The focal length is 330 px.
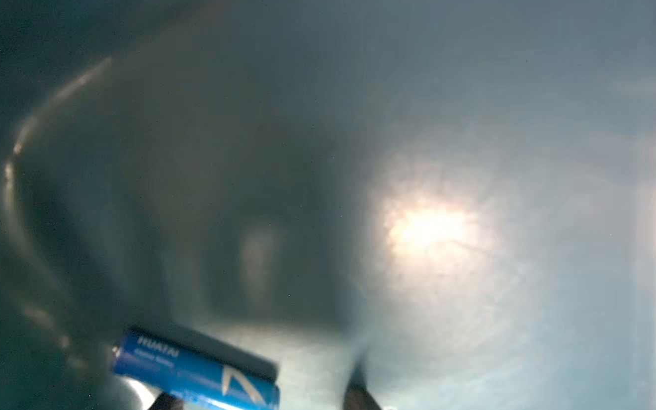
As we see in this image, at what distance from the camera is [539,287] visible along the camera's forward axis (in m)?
0.081

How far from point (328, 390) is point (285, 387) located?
12 mm

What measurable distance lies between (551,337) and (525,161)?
4.4cm

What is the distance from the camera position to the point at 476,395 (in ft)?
0.315

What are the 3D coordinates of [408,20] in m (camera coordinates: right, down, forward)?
(0.012, -0.028, 0.058)

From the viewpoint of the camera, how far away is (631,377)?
94 millimetres

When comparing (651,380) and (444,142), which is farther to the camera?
(651,380)

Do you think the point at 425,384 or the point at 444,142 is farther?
the point at 425,384

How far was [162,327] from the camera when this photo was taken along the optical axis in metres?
0.076

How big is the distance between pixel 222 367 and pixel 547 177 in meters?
0.081

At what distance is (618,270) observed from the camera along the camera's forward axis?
0.261ft

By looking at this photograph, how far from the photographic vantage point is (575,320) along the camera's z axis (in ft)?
0.280

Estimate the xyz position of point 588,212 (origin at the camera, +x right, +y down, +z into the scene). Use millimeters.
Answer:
(48, 2, 73)

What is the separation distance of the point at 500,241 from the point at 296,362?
0.182ft

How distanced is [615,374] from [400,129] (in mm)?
81

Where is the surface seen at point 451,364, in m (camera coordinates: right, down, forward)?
(0.030, 0.038, 0.091)

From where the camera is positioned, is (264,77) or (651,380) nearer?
(264,77)

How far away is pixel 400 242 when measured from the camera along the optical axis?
7.5 cm

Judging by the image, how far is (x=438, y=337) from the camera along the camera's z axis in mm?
87

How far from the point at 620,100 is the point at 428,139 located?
2.9 cm

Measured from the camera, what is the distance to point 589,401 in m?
0.098
